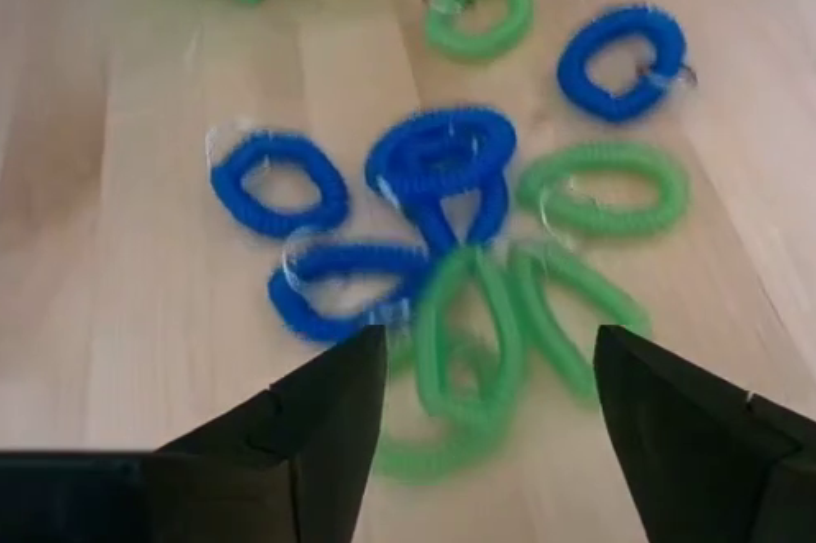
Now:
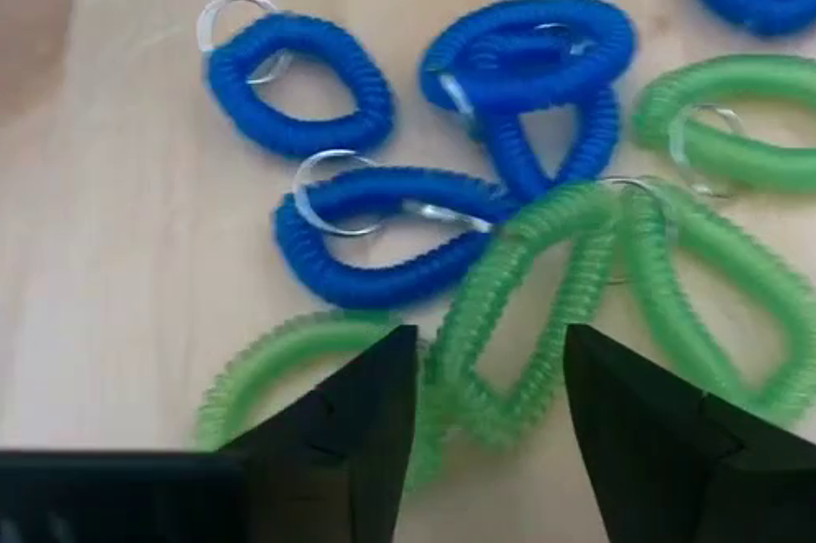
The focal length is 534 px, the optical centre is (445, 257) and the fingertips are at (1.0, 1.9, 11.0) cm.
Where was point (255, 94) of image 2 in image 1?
[247, 193]
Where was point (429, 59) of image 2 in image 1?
[370, 161]
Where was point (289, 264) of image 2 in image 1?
[282, 317]
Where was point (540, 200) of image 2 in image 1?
[451, 260]
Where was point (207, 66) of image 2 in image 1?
[210, 174]
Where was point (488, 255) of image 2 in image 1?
[416, 301]
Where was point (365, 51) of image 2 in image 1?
[325, 155]
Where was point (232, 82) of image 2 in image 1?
[229, 185]
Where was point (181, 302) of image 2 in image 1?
[205, 350]
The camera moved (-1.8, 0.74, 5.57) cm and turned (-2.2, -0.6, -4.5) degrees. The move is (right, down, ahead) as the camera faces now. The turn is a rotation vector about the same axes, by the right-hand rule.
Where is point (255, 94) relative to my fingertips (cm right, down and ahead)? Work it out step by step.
Match in image 1: (247, 193)
Lens distortion: small
Corrected for the turn = (247, 193) rotated by (2.2, 0.6, 4.5) degrees = (259, 157)
Parallax in y = 157 - 94 = 63 px
Pixels from centre = 157 - 257 = -100 px
Depth = (focal length * move down - pixels from centre * move ahead) / parallax = (534 * 0.74 - (-100) * 5.57) / 63 = (395.16 - (-557)) / 63 = 952.16 / 63 = 15.1 cm
Right of the camera = (x - centre x) * depth / focal length = (255 - 445) * 15.1 / 534 = -5.4 cm
Down from the camera = (y - centre y) * depth / focal length = (94 - 257) * 15.1 / 534 = -4.6 cm
Offset = (right, down, depth) - fingertips = (-5.4, -4.6, 15.1) - (1.0, 1.9, 11.0) = (-6.4, -6.5, 4.1) cm
Between the fingers? no
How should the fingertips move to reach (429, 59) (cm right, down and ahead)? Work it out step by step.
Match in image 1: (370, 161)
Lens distortion: small
Corrected for the turn = (370, 161) rotated by (2.2, 0.6, 4.5) degrees = (384, 134)
Parallax in y = 134 - 59 = 75 px
Pixels from centre = 134 - 257 = -123 px
Depth = (focal length * move down - pixels from centre * move ahead) / parallax = (534 * 0.74 - (-123) * 5.57) / 75 = (395.16 - (-685.11)) / 75 = 1080.27 / 75 = 14.4 cm
Right of the camera = (x - centre x) * depth / focal length = (429 - 445) * 14.4 / 534 = -0.4 cm
Down from the camera = (y - centre y) * depth / focal length = (59 - 257) * 14.4 / 534 = -5.3 cm
Offset = (right, down, depth) - fingertips = (-0.4, -5.3, 14.4) - (1.0, 1.9, 11.0) = (-1.4, -7.2, 3.4) cm
Between the fingers? no
